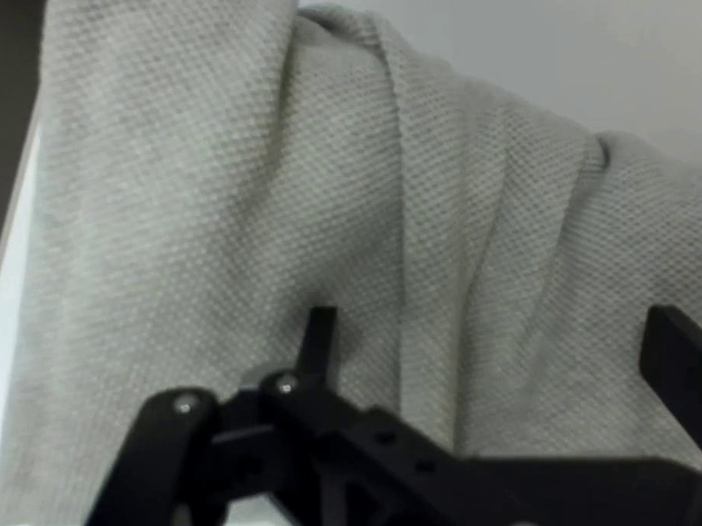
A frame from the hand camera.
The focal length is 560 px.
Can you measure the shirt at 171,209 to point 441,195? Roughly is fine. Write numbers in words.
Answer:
sixty-nine millimetres
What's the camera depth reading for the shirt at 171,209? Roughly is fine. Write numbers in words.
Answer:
one hundred forty-three millimetres
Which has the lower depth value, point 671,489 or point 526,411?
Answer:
point 671,489
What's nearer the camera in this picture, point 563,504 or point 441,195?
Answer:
point 563,504
